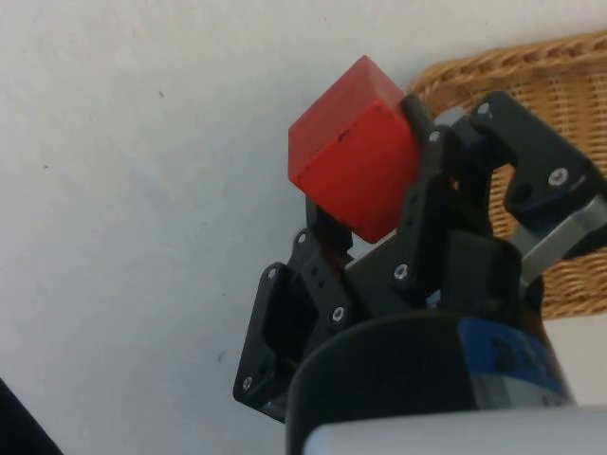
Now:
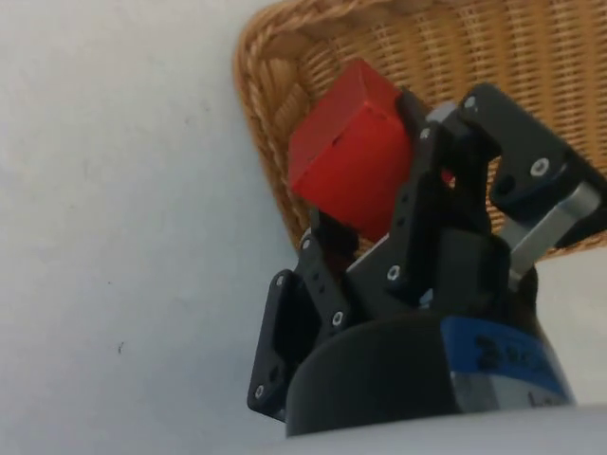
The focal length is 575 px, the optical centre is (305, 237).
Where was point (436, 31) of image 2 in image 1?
[568, 93]
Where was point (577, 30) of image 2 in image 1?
out of view
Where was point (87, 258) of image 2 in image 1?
[207, 270]
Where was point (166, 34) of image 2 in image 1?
[321, 78]
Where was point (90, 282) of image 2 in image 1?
[205, 293]
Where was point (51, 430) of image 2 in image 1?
[137, 431]
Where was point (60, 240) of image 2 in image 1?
[186, 252]
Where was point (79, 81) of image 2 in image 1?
[235, 112]
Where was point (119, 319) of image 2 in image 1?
[225, 330]
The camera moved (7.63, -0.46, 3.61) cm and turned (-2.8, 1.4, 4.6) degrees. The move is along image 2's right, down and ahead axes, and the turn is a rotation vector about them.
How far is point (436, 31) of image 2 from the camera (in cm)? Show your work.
Match in image 1: (568, 93)
Lens distortion: small
Corrected for the turn = (568, 93) rotated by (2.8, -1.4, -4.6) degrees = (541, 44)
Disparity in x = 541 − 436 = 105 px
Pixels from centre = 541 − 305 = 236 px
Depth = (focal length × move right − pixels from centre × move ahead) / disparity = (575 × 7.63 − 236 × 3.61) / 105 = (4387.25 − 851.96) / 105 = 3535.29 / 105 = 33.7 cm
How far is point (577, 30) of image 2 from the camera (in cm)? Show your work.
Match in image 1: out of view, so can't triangulate
Estimated depth ≈ 33.8 cm
